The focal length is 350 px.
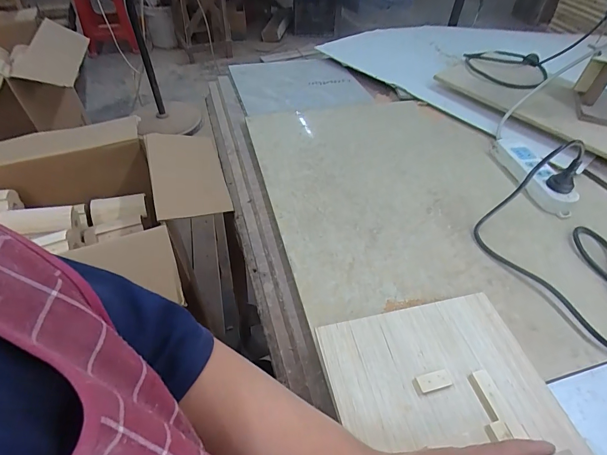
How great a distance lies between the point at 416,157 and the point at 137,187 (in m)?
0.557

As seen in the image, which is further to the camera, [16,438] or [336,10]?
[336,10]

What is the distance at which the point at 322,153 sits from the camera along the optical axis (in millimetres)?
634

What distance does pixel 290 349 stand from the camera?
1.336ft

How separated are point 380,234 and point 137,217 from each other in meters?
0.473

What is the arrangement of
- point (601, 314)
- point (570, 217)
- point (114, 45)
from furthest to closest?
point (114, 45) → point (570, 217) → point (601, 314)

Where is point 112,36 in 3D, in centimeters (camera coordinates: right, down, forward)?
(-124.5, -124.8, 225.5)

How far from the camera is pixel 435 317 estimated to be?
1.280ft

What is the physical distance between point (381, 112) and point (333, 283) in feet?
1.495

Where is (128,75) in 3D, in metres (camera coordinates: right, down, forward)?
(-1.156, -1.001, 2.279)

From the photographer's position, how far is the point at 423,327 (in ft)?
1.253

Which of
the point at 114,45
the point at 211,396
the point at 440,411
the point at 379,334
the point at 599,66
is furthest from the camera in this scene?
the point at 114,45

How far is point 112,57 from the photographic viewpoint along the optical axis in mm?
2397

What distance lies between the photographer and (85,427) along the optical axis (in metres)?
0.135

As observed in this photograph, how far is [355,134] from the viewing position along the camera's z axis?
66.3 cm

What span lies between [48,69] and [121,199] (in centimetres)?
72.4

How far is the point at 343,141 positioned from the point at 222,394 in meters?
0.499

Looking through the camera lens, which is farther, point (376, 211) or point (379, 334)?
point (376, 211)

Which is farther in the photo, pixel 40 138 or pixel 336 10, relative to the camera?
pixel 336 10

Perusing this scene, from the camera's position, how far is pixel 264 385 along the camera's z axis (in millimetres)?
279

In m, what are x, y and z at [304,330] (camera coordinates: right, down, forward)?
(0.001, 0.124, 0.416)

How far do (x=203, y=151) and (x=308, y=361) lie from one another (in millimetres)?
498

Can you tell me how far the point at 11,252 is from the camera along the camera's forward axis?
17.6 cm
